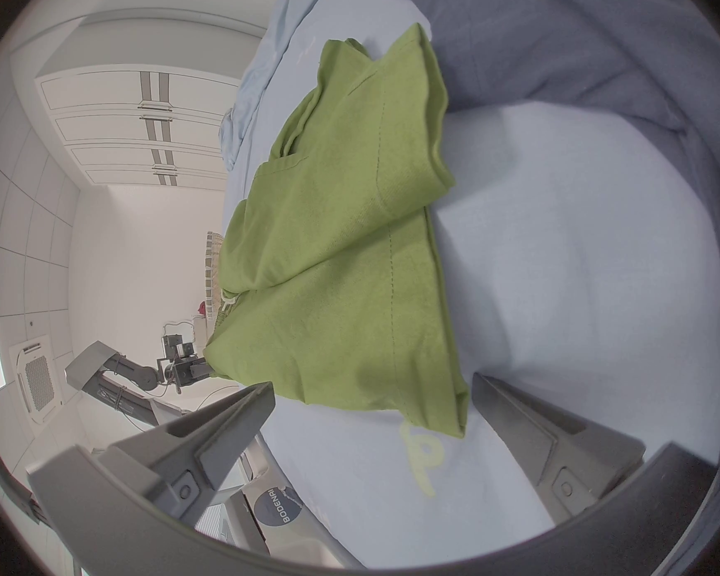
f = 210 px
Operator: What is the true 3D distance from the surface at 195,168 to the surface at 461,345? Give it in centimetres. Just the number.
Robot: 234.9
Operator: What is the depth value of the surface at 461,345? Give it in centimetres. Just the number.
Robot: 7.1
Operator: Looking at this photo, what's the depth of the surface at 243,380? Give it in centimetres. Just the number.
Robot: 21.7
